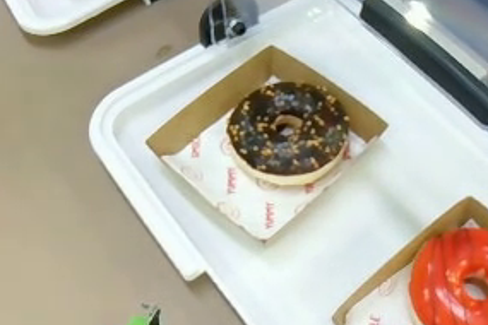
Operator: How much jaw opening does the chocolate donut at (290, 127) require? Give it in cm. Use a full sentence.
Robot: The estimated width of the chocolate donut at (290, 127) is 9.3 cm.
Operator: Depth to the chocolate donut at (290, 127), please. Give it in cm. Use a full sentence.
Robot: The chocolate donut at (290, 127) has a depth from the camera of 47.9 cm.
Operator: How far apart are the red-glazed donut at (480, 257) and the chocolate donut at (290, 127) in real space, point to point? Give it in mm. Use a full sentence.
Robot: The straight-line distance between the red-glazed donut at (480, 257) and the chocolate donut at (290, 127) is 176 mm.
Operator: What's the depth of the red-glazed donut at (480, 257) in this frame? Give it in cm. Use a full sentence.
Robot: The red-glazed donut at (480, 257) appears at a camera distance of 40.9 cm.
